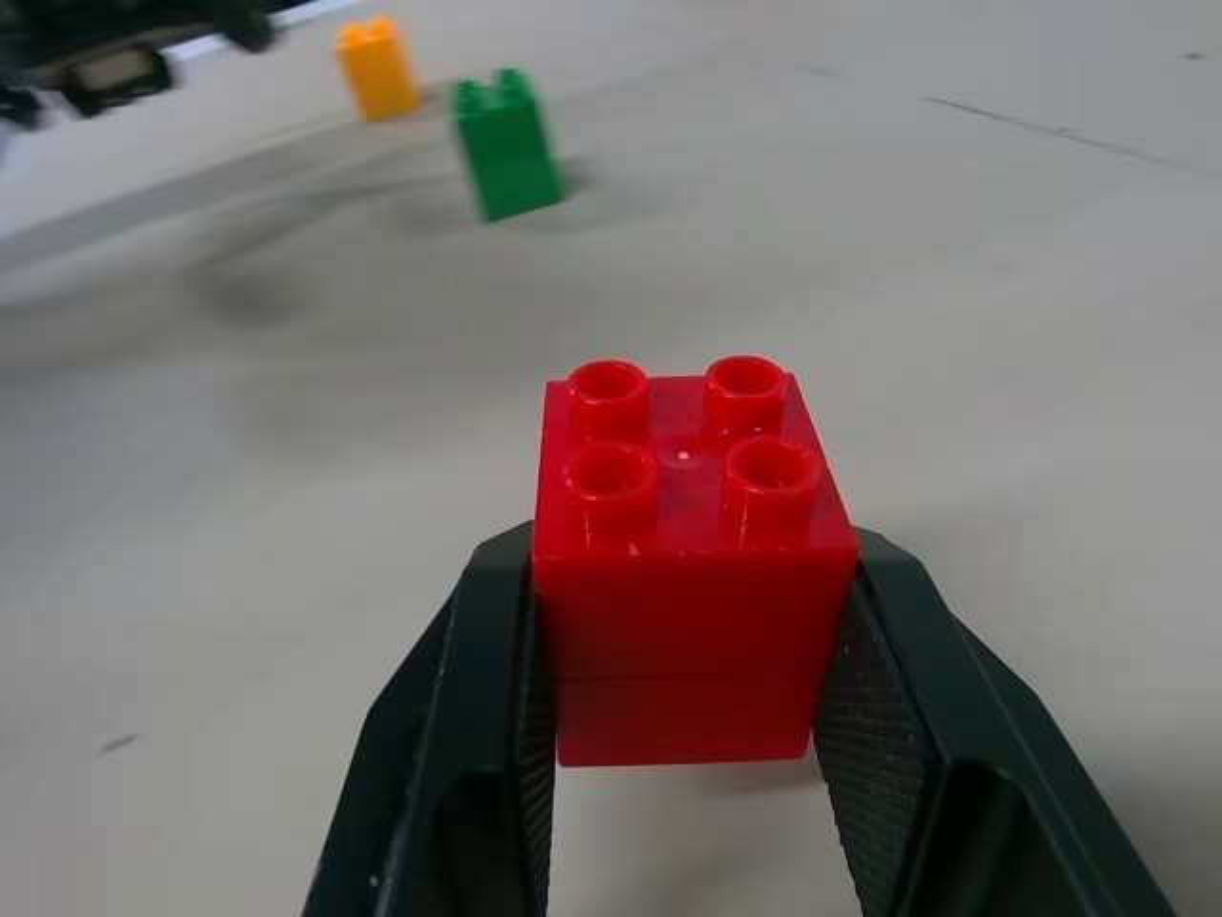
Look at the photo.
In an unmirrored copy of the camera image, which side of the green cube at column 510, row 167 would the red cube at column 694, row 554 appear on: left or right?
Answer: right
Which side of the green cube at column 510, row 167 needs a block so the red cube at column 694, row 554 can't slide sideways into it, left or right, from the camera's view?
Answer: right
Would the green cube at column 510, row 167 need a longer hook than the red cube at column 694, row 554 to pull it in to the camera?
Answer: yes
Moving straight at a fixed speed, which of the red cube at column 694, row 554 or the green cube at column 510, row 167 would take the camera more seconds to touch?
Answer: the green cube
